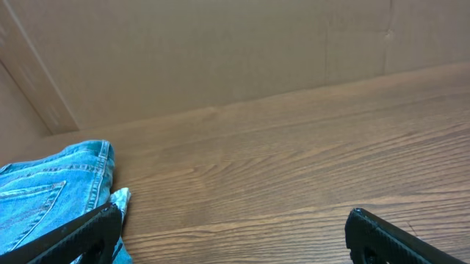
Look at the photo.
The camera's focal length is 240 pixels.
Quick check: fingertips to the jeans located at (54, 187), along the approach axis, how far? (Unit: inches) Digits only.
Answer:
6.7
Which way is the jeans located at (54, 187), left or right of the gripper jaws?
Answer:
left
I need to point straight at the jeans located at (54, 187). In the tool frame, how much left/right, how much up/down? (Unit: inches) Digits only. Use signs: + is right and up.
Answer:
-9.2, -4.9
